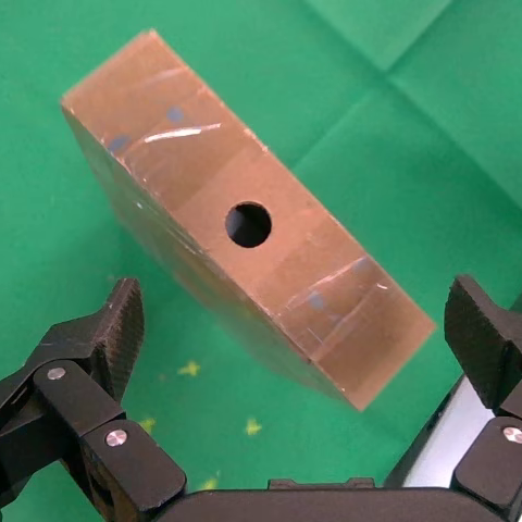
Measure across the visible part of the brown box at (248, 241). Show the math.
Real size ≈ 17.7 cm
Edges: (89, 75), (385, 384)
Size in the image = √((385 - 89)² + (384 - 75)²) = 428 px
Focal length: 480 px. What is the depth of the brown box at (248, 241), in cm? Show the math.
Depth = focal length · real size / size in the image = 480 · 17.7 / 428 = 19.9 cm
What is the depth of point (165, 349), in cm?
42.6
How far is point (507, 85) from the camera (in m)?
0.54
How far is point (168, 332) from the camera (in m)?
0.43
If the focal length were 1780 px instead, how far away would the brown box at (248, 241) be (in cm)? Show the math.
Depth = focal length · real size / size in the image = 1780 · 17.7 / 428 = 73.6 cm
